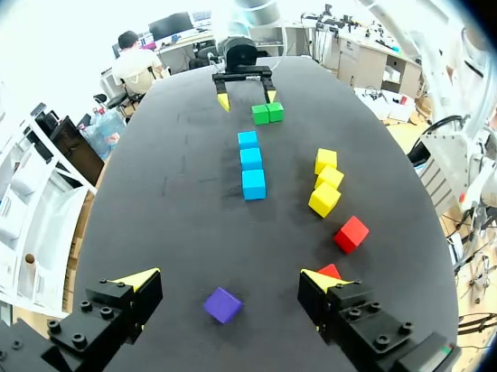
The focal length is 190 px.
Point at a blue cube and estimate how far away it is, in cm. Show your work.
Pixel: (253, 178)
Endpoints: (252, 170), (255, 198)
Apparent span = √((255 − 252)² + (198 − 170)²) = 28 px
Actual span ≈ 4.0 cm
Distance = focal length × actual span / apparent span = 190 × 4.0 / 28 = 27.1 cm
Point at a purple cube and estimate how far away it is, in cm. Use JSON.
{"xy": [221, 304], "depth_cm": 18.0}
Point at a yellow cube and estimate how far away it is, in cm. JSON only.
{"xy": [323, 199], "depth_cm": 22.1}
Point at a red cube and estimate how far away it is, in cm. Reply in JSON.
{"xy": [353, 232], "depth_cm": 19.1}
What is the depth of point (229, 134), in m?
0.362
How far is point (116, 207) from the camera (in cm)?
31.7
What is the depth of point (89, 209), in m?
1.393
